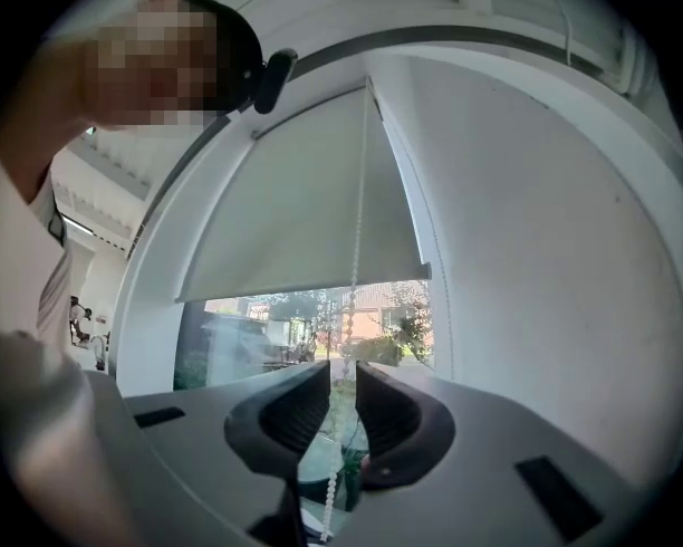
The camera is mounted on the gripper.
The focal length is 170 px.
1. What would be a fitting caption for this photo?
A gripper reaches toward the hanging bead chain of a partly lowered window blind.
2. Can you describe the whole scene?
A fisheye view shows a gripper with two dark jaws in front of a window with a pale roller blind pulled partway down and a beaded chain hanging before it. A person with a blurred face and a dark cap leans in at the left, beside white walls. Greenery and buildings show through the uncovered lower part of the glass.
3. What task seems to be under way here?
The gripper seems to be about to grasp a cord at the window, probably to raise or lower its covering.
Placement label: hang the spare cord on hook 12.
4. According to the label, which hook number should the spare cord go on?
Hook 12
5. how far away is the spot at pixel column 361, row 242 from the camera in this shot
27 centimeters
6. Are the camera and the spot at pixel column 237, row 228 separated by more than 90 centimeters? Yes or no?
no
